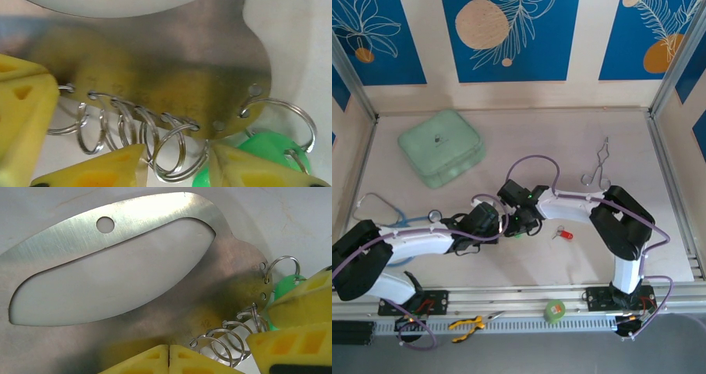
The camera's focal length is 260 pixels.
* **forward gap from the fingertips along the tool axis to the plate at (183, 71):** 0.012 metres
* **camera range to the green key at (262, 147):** 0.083 metres
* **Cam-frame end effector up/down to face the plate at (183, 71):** up
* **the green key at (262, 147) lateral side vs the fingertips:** right
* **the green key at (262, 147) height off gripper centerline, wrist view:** up: 0.011 metres
